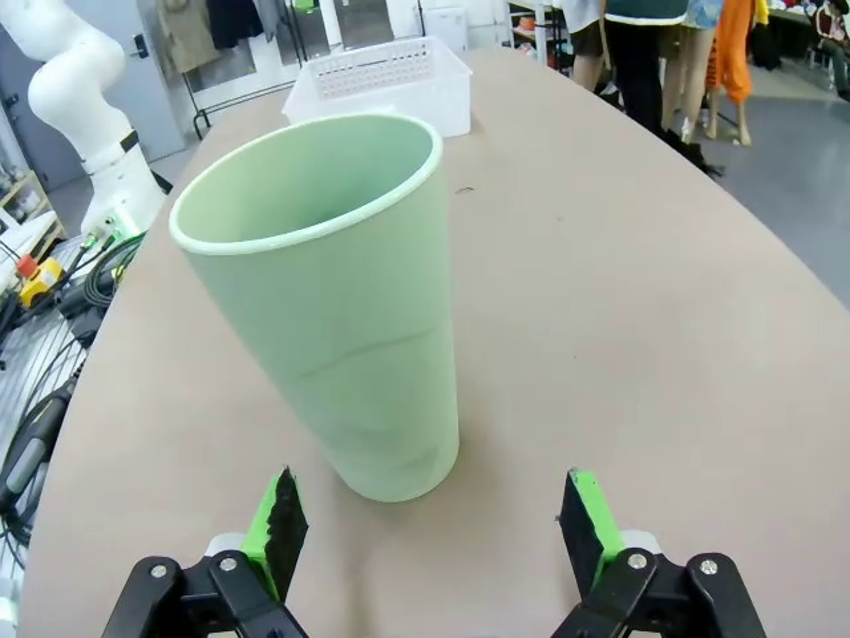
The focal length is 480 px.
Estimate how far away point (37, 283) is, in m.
0.66
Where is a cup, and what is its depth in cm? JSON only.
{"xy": [332, 326], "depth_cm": 12.9}
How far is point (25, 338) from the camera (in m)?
0.64
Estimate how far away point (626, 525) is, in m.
0.20
